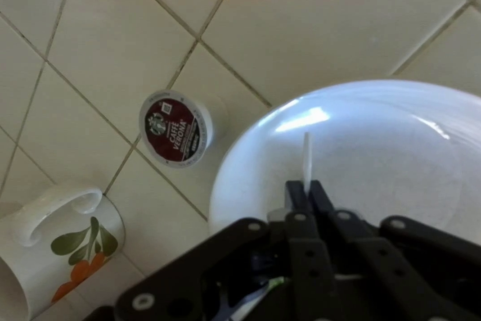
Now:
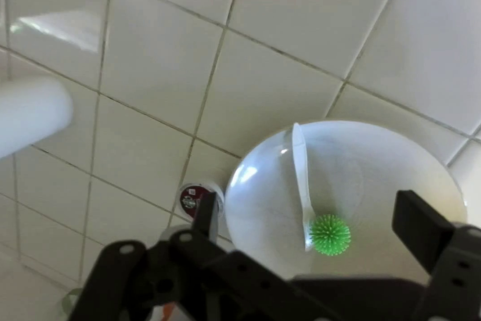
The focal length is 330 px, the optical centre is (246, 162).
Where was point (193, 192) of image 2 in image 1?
[168, 109]
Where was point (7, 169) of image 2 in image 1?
out of view
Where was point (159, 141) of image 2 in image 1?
[148, 32]
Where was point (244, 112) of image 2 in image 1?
[285, 17]
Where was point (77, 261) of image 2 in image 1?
[2, 177]
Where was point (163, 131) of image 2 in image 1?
[157, 18]
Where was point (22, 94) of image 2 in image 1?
out of view
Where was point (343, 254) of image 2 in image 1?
hidden
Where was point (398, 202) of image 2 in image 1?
on the gripper
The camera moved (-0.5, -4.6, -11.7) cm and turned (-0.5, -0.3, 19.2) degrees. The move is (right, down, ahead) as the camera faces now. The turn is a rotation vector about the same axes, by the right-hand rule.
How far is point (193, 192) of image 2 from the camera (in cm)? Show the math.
Match in image 1: (168, 109)
Lens distortion: small
Without the rotation = (168, 109) rotated by (0.5, 0.3, -19.2) degrees = (156, 134)
Disparity in y = 134 - 192 = -58 px
Pixels from centre = 134 - 162 = -28 px
Depth = (focal length * move down - pixels from centre * move ahead) / disparity = (330 * (-4.6) - (-28) * (-11.7)) / (-58) = (-1518 - 327.6) / (-58) = -1845.6 / (-58) = 31.8 cm
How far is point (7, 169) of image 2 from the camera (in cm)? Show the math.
Match in image 1: out of view, so can't triangulate
Estimated depth: about 45.0 cm
